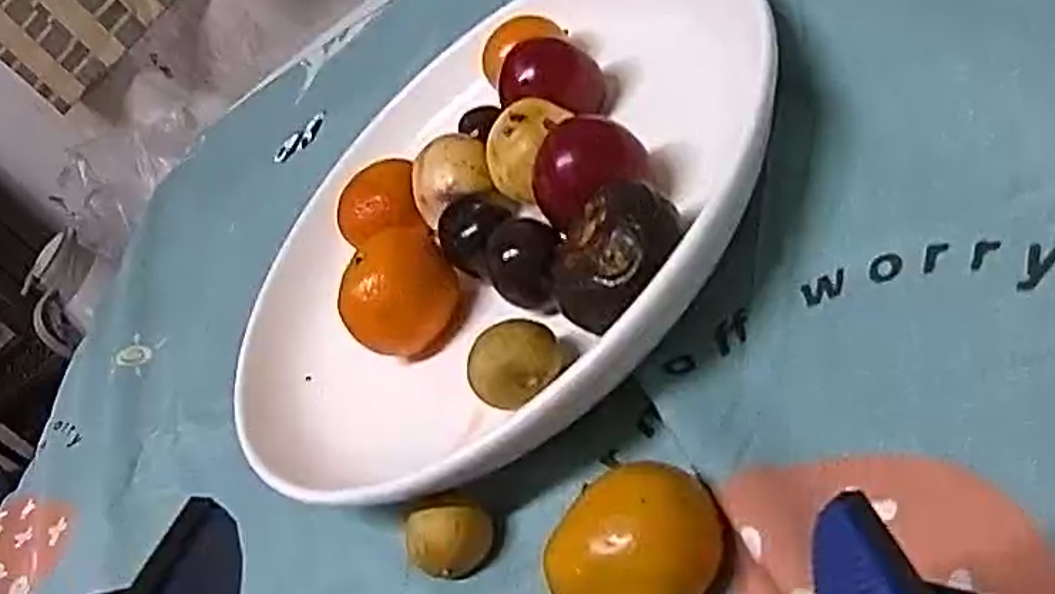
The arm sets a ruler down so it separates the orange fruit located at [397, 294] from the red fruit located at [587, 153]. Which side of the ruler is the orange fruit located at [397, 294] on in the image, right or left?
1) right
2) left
2

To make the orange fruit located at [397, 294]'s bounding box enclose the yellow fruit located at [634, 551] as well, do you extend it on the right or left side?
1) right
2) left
1

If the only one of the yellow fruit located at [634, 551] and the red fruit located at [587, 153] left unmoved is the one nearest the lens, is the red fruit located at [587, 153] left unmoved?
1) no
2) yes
1

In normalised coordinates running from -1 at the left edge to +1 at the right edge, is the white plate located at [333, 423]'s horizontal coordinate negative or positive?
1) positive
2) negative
2

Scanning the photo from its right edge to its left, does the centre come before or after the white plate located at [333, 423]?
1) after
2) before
2

